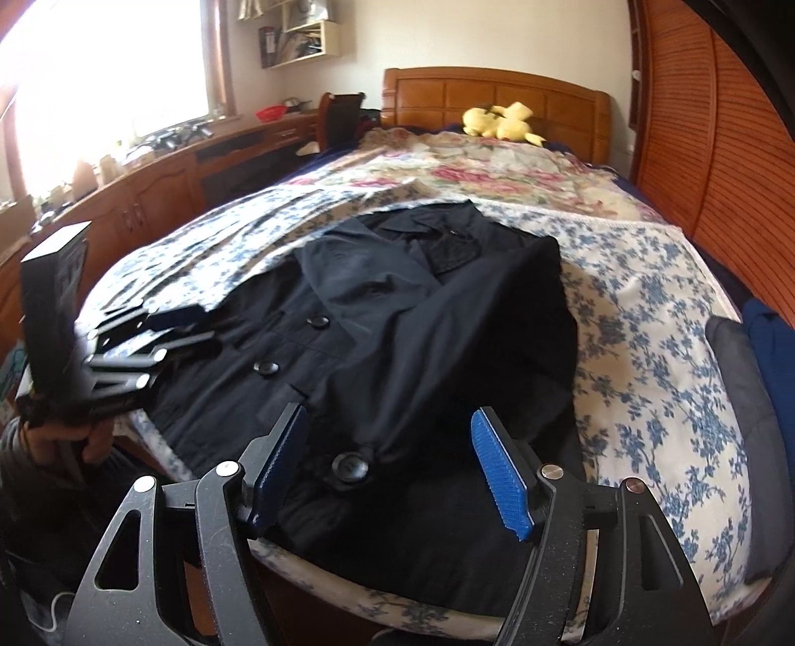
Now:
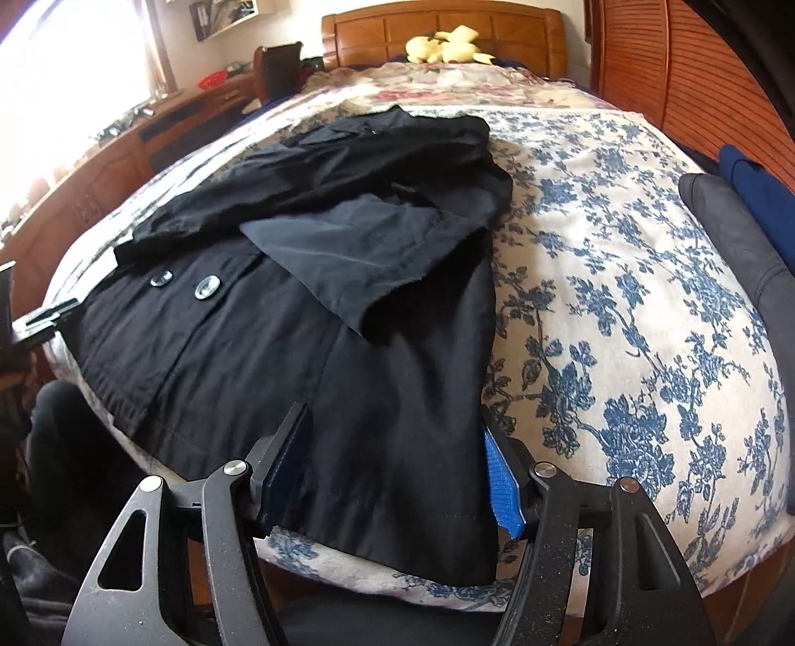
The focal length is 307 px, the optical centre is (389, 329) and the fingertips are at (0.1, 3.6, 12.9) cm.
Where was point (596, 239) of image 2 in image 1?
[637, 383]
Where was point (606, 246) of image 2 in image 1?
[643, 391]
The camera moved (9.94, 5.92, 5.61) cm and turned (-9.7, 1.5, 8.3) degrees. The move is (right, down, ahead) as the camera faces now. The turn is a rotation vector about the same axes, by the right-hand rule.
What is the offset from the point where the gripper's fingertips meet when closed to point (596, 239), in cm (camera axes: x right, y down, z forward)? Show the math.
In image 1: (637, 383)
Lens distortion: too large to triangulate
Estimated depth ≈ 22.8 cm
Right of the camera ≈ 19.3 cm
Down from the camera ≈ -8.4 cm
Offset = (right, down, depth) − fingertips = (19.3, -8.4, 22.8) − (0.1, 3.6, 12.9) = (19.2, -12.0, 9.9) cm
Between the fingers? no
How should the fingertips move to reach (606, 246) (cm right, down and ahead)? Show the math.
In image 1: (643, 391)
Lens distortion: too large to triangulate
Estimated depth ≈ 21.9 cm
Right of the camera ≈ 19.7 cm
Down from the camera ≈ -7.5 cm
Offset = (right, down, depth) − fingertips = (19.7, -7.5, 21.9) − (0.1, 3.6, 12.9) = (19.6, -11.1, 9.0) cm
Between the fingers? no
